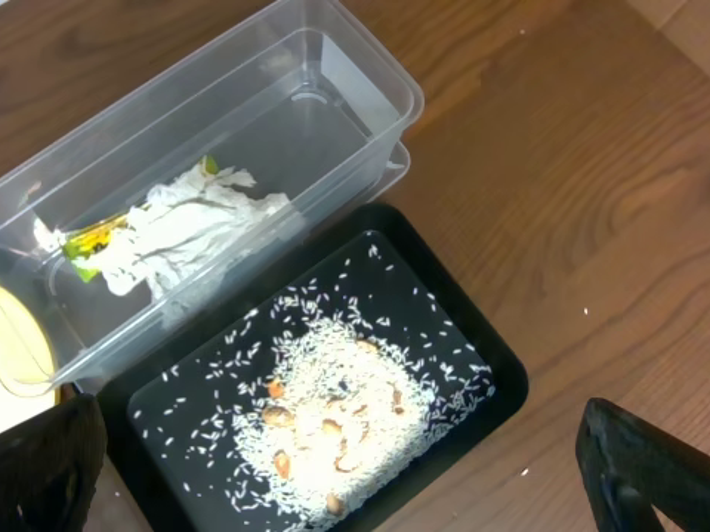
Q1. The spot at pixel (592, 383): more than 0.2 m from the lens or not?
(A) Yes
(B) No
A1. A

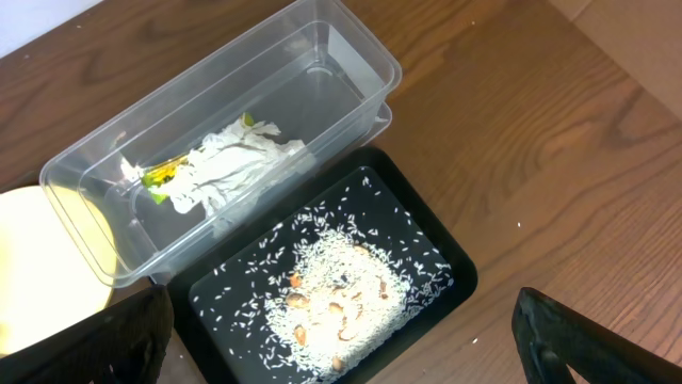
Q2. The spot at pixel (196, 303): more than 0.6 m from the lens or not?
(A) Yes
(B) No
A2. B

